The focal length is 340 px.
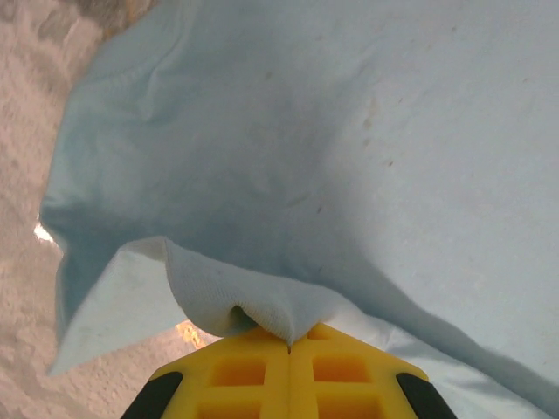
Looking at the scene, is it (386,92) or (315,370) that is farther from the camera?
(386,92)

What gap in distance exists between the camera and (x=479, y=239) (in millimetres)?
269

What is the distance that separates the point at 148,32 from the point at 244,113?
6.7 cm

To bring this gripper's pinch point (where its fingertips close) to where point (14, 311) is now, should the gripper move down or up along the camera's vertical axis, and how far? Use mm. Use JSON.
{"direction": "down", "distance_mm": 30}

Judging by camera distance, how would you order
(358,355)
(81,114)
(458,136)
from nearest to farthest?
(358,355), (81,114), (458,136)

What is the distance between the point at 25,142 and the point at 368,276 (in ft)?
0.777

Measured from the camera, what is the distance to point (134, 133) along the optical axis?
20.1 centimetres

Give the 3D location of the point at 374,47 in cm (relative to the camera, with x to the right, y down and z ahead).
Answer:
(5.6, -10.1, 21.2)

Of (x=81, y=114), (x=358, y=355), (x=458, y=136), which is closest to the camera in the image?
(x=358, y=355)

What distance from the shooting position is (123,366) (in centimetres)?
24.2

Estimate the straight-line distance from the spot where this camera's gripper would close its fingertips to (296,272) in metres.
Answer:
0.154

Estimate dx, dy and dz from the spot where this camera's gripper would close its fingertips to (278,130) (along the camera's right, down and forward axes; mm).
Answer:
(-5, -85, 123)

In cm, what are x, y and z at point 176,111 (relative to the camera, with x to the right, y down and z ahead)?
(-6.3, -5.8, 20.1)

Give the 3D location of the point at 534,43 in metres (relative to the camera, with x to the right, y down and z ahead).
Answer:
(0.171, -0.114, 0.231)

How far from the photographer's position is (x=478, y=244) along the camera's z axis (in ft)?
0.886

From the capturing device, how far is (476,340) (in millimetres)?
299

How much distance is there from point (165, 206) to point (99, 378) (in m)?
0.137

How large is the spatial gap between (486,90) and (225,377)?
25.2 centimetres

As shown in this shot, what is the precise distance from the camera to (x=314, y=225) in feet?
0.783

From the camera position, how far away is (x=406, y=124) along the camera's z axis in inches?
9.07

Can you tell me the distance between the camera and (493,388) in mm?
300

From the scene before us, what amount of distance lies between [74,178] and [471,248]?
284 mm

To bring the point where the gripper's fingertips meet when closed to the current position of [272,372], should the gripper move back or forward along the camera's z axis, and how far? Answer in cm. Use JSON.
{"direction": "back", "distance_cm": 2.9}

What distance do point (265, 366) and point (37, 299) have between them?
8.51 inches

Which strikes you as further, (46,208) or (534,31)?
(534,31)

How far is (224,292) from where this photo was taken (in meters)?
0.081
